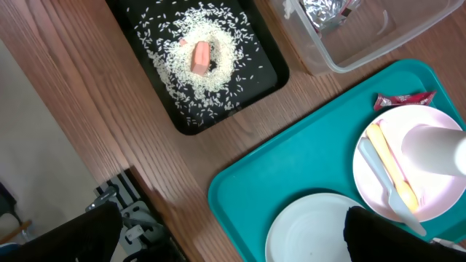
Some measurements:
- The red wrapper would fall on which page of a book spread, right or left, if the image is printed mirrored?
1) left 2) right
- 1
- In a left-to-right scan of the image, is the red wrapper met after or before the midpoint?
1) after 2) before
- 1
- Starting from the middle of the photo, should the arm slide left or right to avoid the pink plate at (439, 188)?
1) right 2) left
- 2
